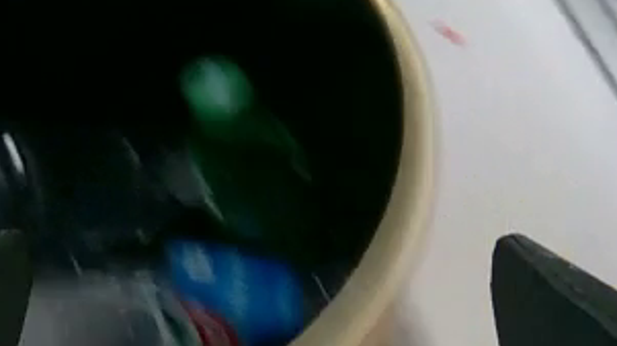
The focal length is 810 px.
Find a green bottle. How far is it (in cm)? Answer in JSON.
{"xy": [251, 162], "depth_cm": 39.6}
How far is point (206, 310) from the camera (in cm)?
37.4
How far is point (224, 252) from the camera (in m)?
0.40
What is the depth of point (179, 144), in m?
0.40
